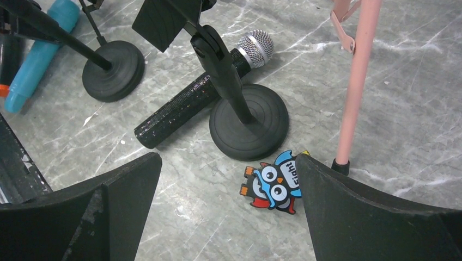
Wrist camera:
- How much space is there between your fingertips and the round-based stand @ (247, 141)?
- approx. 163 millimeters
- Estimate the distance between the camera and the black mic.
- approx. 315 millimeters
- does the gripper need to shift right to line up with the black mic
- yes
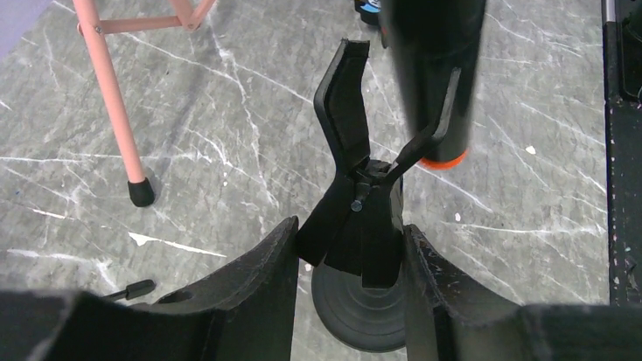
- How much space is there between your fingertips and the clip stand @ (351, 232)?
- approx. 12 millimeters
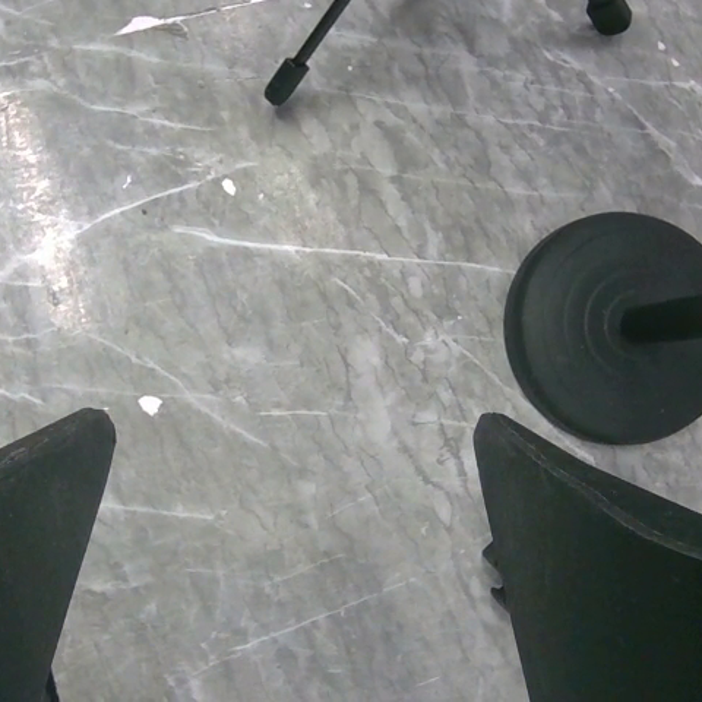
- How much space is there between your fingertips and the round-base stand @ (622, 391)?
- approx. 202 millimeters
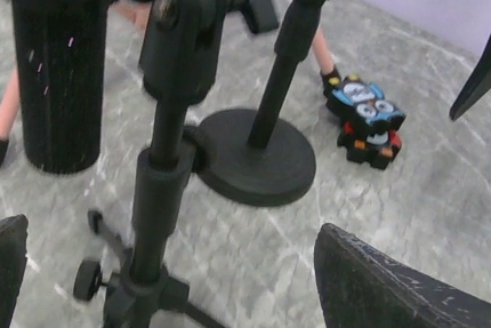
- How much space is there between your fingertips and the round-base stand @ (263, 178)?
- approx. 256 millimeters
